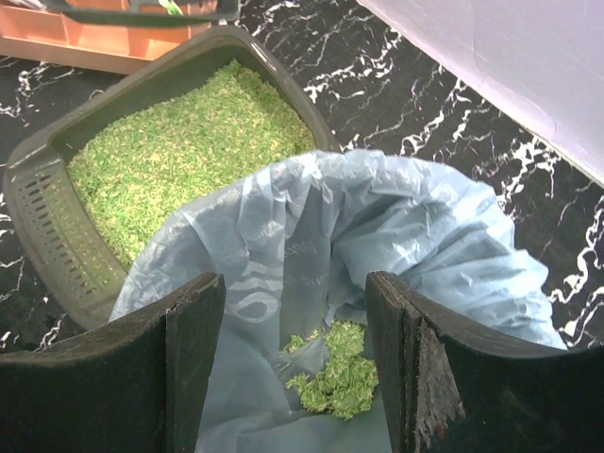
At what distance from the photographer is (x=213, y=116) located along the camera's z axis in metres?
0.501

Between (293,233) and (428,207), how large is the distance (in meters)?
0.091

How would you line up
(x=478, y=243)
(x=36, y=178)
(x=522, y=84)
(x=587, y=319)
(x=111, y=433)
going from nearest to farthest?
(x=111, y=433) < (x=478, y=243) < (x=36, y=178) < (x=587, y=319) < (x=522, y=84)

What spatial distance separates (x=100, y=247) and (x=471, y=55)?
0.548 meters

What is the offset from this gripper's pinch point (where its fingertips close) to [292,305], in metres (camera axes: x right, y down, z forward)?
(-0.002, 0.055, 0.205)

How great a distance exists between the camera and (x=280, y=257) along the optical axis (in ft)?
0.802

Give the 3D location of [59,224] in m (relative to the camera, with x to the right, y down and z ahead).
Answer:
(-0.263, -0.006, 0.398)

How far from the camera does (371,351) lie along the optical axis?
0.334 ft

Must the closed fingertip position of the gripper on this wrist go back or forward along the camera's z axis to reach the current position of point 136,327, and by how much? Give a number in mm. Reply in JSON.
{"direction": "back", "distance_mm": 58}

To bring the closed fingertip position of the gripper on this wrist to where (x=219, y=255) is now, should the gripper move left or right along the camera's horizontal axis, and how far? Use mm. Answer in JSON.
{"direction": "left", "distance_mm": 41}

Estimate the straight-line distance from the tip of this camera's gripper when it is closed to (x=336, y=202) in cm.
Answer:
8.8

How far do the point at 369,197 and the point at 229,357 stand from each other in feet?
0.582

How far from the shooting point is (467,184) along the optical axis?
20.9 cm

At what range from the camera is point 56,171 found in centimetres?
41.4

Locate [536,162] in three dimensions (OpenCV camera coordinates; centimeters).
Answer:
(33.2, -9.6, 52.2)

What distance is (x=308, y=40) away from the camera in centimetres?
54.8

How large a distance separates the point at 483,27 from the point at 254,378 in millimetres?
514

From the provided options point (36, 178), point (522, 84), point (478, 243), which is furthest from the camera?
point (522, 84)

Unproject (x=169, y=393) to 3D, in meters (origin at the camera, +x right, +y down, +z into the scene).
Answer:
(-0.035, 0.043, 0.097)

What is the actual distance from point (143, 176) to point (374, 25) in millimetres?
404

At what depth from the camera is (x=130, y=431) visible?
80mm

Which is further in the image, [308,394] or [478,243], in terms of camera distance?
[308,394]

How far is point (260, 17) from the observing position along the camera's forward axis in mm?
553

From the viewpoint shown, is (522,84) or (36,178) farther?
(522,84)

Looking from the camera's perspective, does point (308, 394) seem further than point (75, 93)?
No

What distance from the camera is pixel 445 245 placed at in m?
0.217
